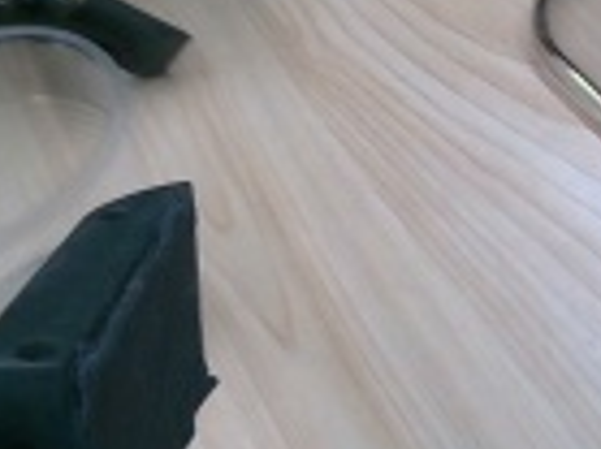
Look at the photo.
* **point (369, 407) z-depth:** 10.1 inches
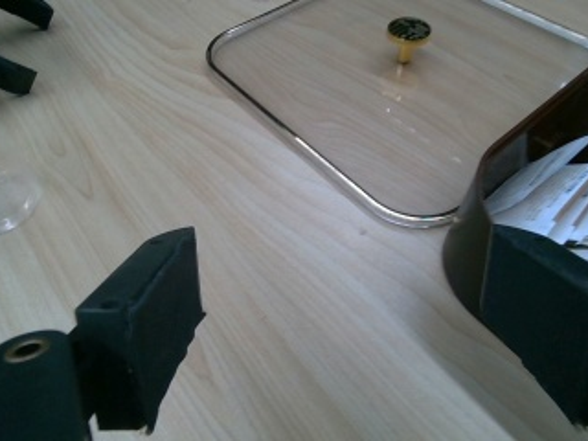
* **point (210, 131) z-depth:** 11.1 inches
